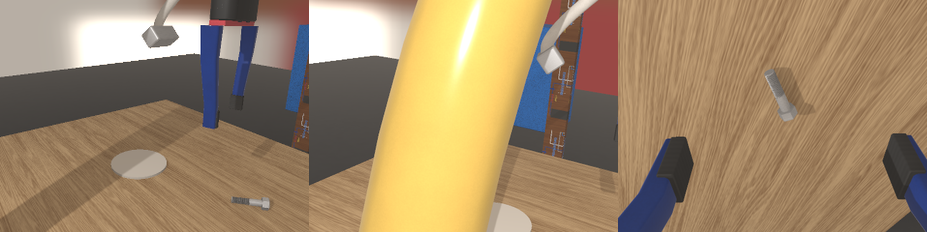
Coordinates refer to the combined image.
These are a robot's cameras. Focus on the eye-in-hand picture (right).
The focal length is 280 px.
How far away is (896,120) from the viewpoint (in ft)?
0.921

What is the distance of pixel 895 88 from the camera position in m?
0.257

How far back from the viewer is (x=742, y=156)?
326mm

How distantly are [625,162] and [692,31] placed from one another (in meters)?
0.201

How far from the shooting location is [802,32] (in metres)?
0.229

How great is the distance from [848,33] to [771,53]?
0.214ft

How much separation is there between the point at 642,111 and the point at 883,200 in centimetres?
30.8

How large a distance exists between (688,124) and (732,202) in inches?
5.64

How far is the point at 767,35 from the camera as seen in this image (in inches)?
9.13

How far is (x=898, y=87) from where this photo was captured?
256 millimetres

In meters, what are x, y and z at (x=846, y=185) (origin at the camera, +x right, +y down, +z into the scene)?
(0.091, 0.086, 0.350)

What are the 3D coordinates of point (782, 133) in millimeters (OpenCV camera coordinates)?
(11, 19, 300)

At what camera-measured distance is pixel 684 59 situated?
0.820 feet

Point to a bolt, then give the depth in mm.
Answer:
(785,107), 262 mm

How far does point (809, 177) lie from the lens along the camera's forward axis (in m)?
0.344
